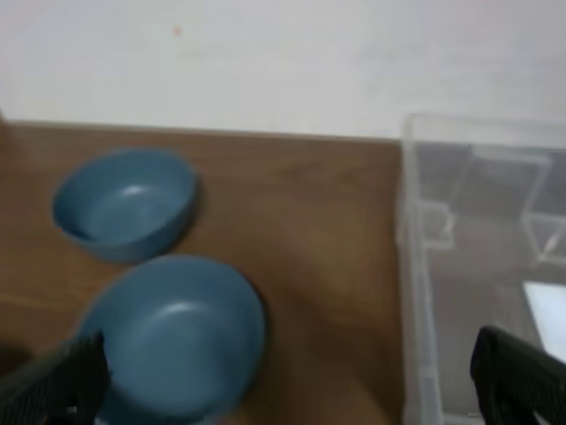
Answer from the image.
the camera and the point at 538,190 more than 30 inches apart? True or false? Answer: false
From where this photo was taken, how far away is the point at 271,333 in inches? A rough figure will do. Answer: The depth is 16 inches.
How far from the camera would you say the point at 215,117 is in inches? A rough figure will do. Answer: Roughly 25 inches from the viewpoint.
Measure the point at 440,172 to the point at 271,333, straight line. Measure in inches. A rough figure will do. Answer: Best guess: 11 inches.
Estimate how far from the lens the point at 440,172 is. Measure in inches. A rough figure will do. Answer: Roughly 19 inches.
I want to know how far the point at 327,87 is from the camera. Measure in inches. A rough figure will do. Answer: I'd estimate 23 inches.
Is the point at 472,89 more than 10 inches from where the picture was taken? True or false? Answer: true
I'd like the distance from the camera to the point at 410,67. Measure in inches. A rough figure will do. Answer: About 22 inches.
